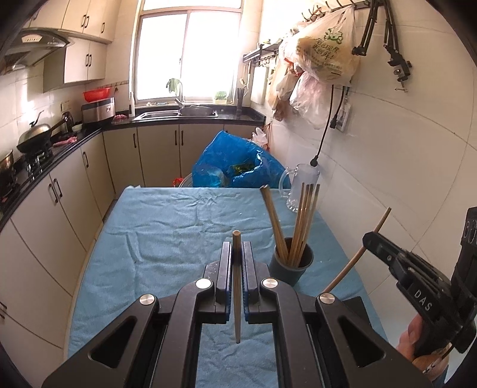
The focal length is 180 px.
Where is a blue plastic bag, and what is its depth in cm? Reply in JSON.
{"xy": [246, 164], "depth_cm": 94.3}
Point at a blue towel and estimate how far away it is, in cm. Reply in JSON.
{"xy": [158, 240], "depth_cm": 44.1}
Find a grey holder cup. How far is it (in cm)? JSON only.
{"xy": [290, 275], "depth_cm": 31.9}
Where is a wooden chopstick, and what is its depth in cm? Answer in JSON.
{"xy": [282, 249], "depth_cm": 34.7}
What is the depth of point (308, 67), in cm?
49.0
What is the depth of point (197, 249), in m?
0.435
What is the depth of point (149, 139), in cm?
136.1
